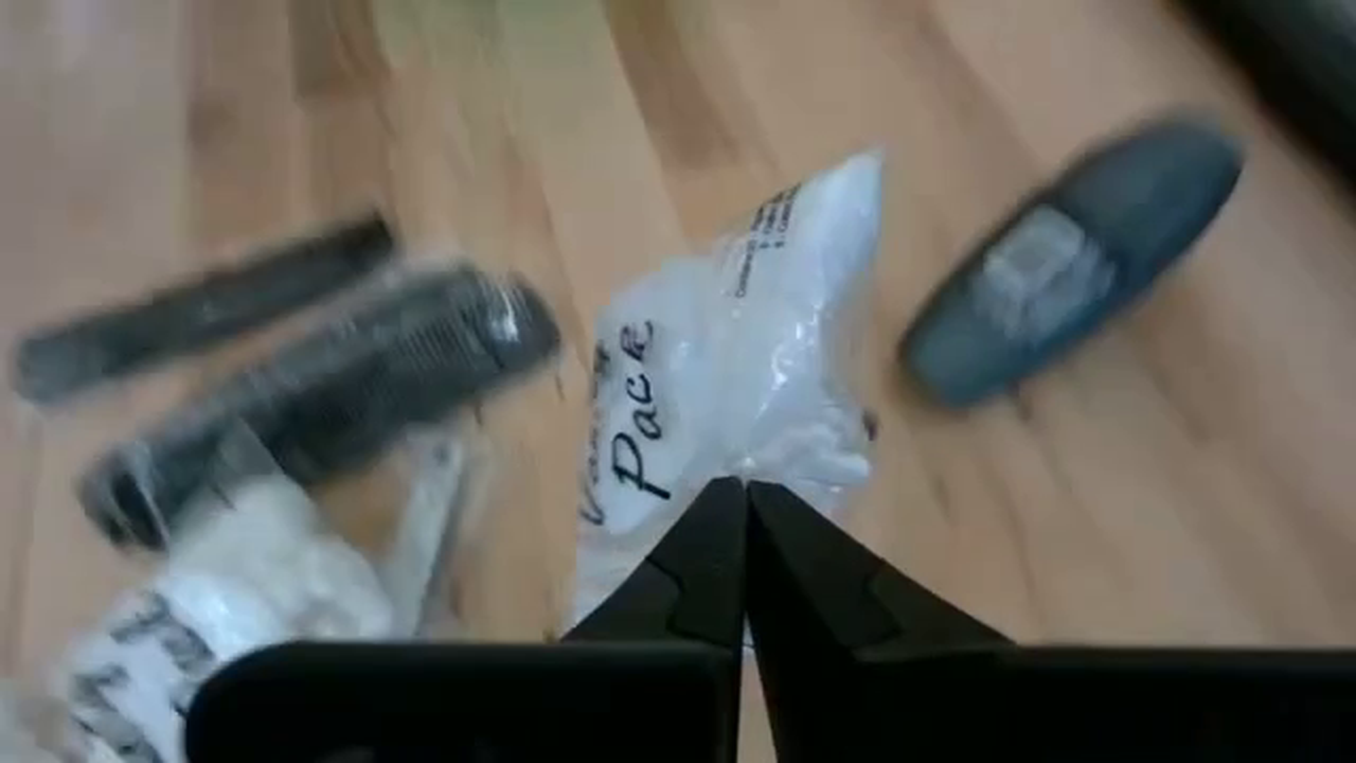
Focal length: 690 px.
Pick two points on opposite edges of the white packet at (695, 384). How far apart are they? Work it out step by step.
Actual size ≈ 5.3 cm
Edges: (593, 375), (851, 399)
Size in pixels = √((851 - 593)² + (399 - 375)²) = 259 px
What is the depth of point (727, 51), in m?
0.281
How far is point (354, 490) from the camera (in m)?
0.206
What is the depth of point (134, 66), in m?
0.288
